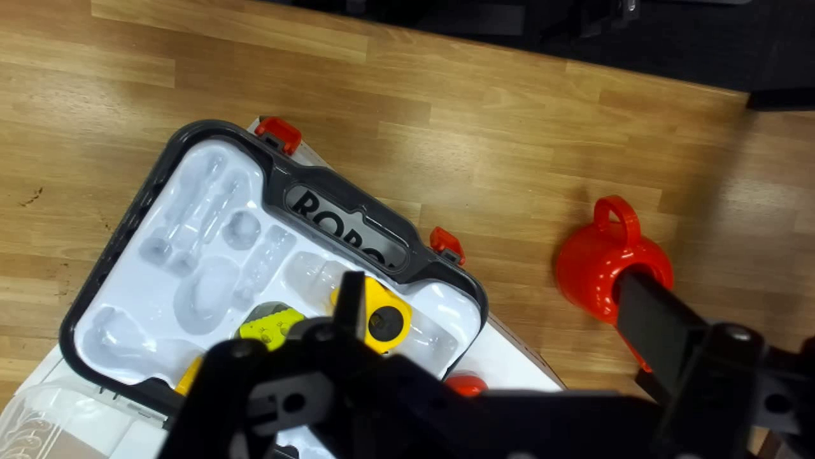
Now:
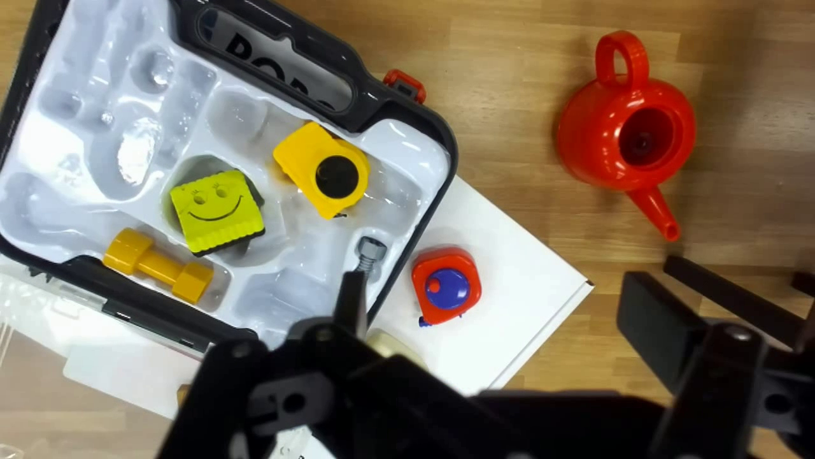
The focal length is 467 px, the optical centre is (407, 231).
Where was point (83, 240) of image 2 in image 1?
[155, 365]
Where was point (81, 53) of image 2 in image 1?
[180, 211]
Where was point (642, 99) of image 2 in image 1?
[632, 254]
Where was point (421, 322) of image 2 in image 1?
hidden
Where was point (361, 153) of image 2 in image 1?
[408, 305]
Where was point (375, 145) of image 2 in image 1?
[421, 301]
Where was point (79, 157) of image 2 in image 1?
[165, 297]
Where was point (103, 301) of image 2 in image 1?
[164, 418]
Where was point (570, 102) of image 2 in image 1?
[569, 239]
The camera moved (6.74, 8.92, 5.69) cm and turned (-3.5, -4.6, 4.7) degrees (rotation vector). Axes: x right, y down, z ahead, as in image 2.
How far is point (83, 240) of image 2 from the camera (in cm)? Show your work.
Same point in image 1: (155, 365)
Lens distortion: small
Corrected for the turn = (155, 365) rotated by (3.5, 4.6, -4.7) degrees = (215, 348)
Shift in x = 215 − 83 = 132 px
Pixels from centre = 215 − 407 = -192 px
Depth = (focal length × move right − pixels from centre × move ahead) / shift = (467 × 6.74 − (-192) × 5.69) / 132 = (3147.58 − (-1092.48)) / 132 = 4240.06 / 132 = 32.1 cm
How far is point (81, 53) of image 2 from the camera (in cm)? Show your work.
Same point in image 1: (180, 211)
Lens distortion: small
Corrected for the turn = (180, 211) rotated by (3.5, 4.6, -4.7) degrees = (222, 200)
Shift in y = 200 − 53 = 147 px
Pixels from centre = 200 − 231 = -31 px
Depth = (focal length × move down − pixels from centre × move ahead) / shift = (467 × 8.92 − (-31) × 5.69) / 147 = (4165.64 − (-176.39)) / 147 = 4342.03 / 147 = 29.5 cm
